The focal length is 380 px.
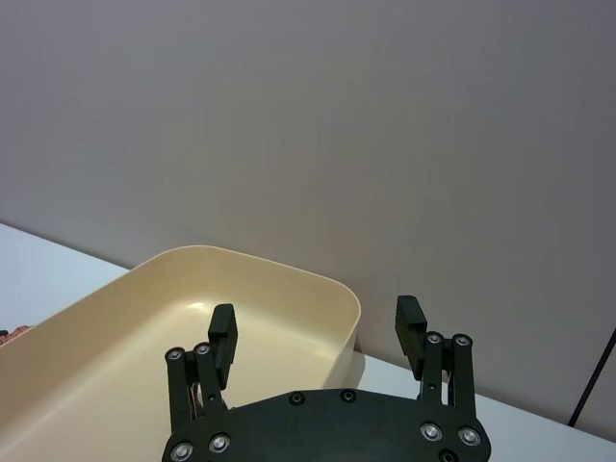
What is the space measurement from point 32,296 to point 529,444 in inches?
22.52

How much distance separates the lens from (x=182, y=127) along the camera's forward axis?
0.39 meters

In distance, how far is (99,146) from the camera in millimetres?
458

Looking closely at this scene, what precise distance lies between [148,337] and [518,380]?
0.37 m

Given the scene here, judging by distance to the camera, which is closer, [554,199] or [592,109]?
[592,109]

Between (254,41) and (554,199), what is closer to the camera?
(554,199)

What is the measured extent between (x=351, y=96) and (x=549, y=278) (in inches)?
8.19

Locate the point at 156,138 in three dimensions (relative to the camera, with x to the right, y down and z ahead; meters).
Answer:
(-0.164, -0.102, 0.413)

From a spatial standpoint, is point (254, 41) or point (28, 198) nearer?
point (254, 41)

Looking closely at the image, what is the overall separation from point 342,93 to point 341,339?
0.24 metres

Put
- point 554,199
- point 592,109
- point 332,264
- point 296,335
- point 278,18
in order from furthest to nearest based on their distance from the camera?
point 296,335 > point 332,264 > point 278,18 > point 554,199 > point 592,109

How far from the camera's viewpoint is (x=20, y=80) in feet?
1.52

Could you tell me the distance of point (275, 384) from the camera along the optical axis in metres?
0.36

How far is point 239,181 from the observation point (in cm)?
38.9

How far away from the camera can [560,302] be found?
294 millimetres

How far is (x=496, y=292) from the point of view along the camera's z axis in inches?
12.42

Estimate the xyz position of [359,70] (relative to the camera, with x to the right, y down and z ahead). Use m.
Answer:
(0.040, -0.121, 0.285)

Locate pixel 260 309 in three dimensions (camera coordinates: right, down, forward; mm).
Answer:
(-53, 90, 437)

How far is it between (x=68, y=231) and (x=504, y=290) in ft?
1.93

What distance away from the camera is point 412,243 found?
13.06 inches

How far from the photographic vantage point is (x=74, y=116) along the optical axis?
0.45 metres

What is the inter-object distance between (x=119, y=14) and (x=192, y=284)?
29.2cm

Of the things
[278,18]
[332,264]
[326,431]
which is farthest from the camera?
[332,264]
